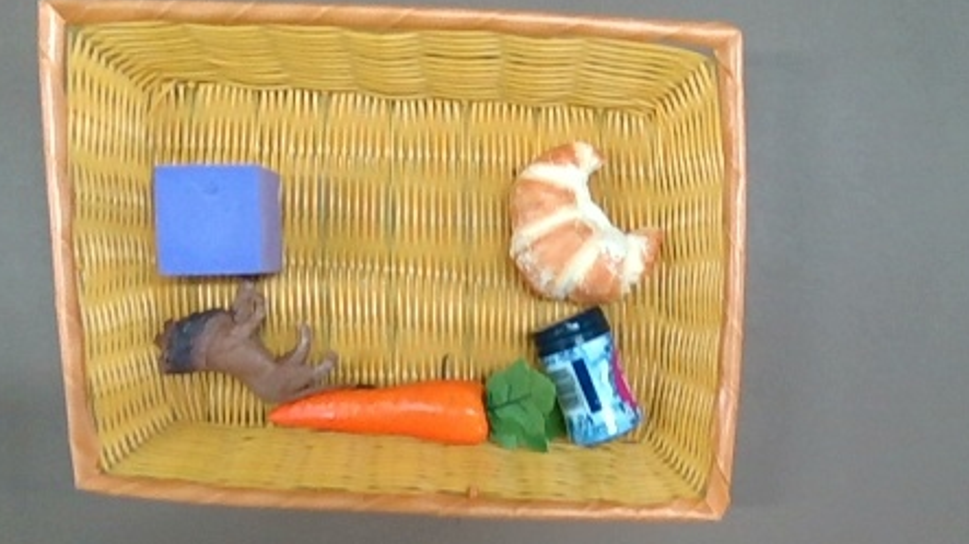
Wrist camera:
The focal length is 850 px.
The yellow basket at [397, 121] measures 39 centimetres across.
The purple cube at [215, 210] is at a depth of 48 centimetres.
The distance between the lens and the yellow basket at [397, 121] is 53 centimetres.
